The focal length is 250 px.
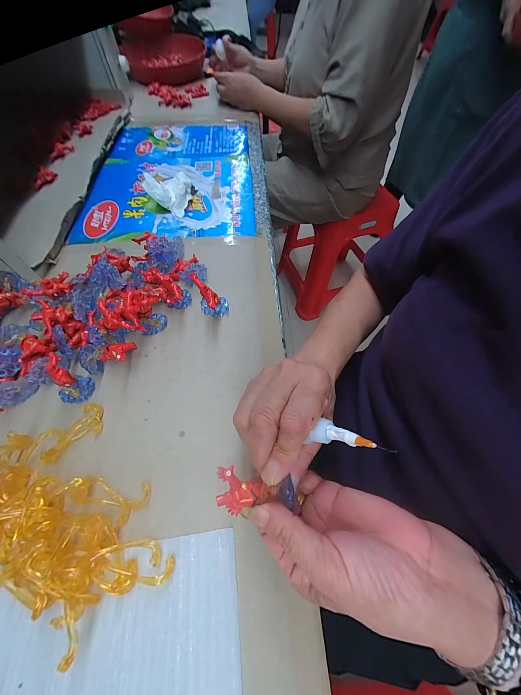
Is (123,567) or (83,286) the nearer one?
(123,567)

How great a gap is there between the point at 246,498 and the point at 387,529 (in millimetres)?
94

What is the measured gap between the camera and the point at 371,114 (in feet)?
1.909

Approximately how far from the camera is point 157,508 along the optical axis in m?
0.227

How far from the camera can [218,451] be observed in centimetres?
25.0

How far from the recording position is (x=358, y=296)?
342 mm

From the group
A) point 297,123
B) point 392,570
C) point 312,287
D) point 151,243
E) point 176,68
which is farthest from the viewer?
point 312,287

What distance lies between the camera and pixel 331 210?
786 millimetres

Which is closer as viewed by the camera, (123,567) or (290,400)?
(290,400)

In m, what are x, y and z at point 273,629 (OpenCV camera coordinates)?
(0.010, 0.212, 0.191)

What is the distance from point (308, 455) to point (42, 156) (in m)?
0.671

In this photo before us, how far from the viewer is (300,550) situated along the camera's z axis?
0.155 meters

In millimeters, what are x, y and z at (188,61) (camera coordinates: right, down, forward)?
(-191, -756, 673)

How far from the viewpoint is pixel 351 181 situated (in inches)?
28.68

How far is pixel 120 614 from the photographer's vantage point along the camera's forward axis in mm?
189

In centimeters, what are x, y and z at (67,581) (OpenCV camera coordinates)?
(-14.2, 17.2, 18.7)

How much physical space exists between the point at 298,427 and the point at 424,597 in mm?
109

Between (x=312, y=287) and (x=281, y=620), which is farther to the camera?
(x=312, y=287)

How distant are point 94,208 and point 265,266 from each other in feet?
1.052

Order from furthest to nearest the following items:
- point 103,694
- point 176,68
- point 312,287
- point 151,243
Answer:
1. point 312,287
2. point 176,68
3. point 151,243
4. point 103,694

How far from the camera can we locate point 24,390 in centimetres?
26.9

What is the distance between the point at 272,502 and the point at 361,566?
6.1 centimetres

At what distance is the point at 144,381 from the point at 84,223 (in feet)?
1.041
